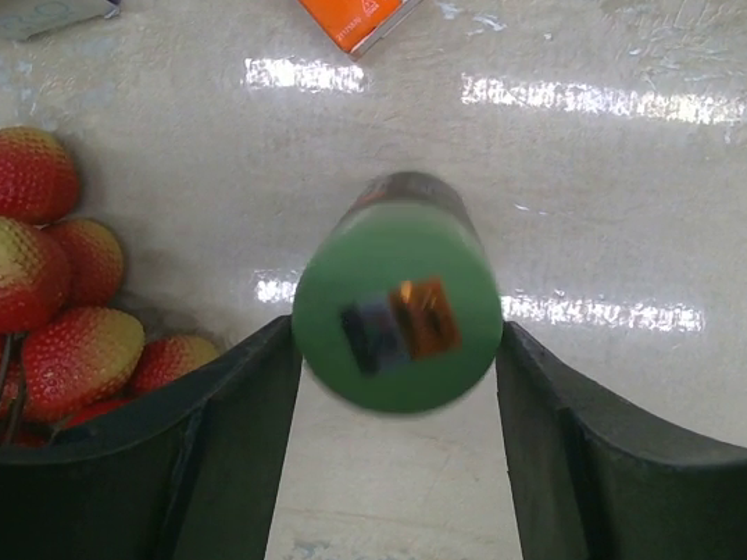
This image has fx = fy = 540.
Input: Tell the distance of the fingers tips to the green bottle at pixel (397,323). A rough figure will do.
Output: 1in.
